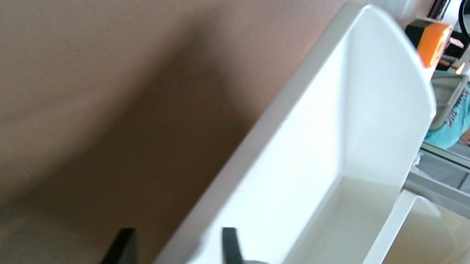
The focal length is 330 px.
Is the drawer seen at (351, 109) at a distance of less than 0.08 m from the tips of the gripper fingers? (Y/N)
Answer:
N
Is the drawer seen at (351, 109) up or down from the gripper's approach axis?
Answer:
up
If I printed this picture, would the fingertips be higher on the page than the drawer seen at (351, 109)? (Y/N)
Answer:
N
